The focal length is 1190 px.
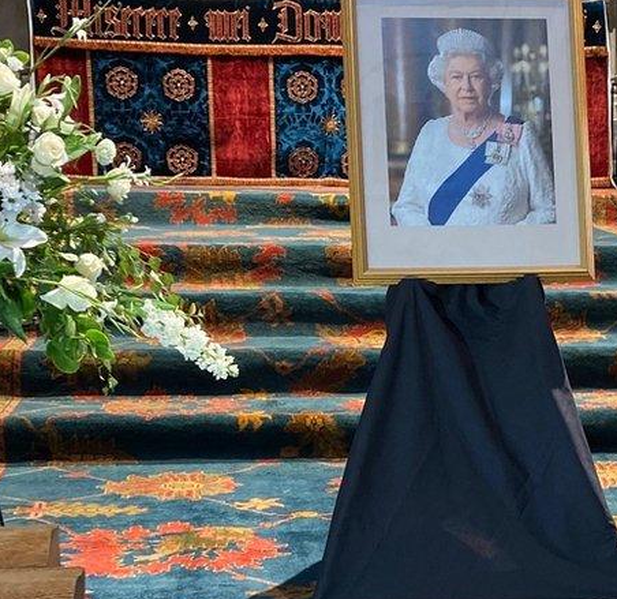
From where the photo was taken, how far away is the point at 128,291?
7.66 feet

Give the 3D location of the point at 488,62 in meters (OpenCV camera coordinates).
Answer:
(0.46, -0.60, 3.03)

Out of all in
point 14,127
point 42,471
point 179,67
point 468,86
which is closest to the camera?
point 14,127

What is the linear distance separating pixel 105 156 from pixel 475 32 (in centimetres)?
118

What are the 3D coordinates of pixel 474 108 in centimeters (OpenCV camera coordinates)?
(42, -49, 304)

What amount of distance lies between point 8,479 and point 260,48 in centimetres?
307

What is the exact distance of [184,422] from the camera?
4.52 m

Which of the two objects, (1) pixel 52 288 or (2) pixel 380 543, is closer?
(1) pixel 52 288

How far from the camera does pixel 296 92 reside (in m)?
6.59

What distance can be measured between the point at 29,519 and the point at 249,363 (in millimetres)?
1307

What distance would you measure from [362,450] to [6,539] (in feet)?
5.65

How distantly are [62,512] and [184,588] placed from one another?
785 mm

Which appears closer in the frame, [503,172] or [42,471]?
[503,172]

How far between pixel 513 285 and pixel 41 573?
77.6 inches

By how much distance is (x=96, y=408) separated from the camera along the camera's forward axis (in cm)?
465

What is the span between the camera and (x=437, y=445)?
10.4 ft

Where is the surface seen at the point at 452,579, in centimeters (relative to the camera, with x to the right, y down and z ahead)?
(38, 75, 313)

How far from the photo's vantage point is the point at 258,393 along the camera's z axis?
4.87 meters

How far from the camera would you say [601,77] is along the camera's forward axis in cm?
649

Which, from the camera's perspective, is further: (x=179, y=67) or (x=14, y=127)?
(x=179, y=67)

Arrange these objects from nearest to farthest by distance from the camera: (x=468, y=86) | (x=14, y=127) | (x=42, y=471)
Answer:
1. (x=14, y=127)
2. (x=468, y=86)
3. (x=42, y=471)

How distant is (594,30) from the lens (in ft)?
21.3

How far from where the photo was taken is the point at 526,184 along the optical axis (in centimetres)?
306
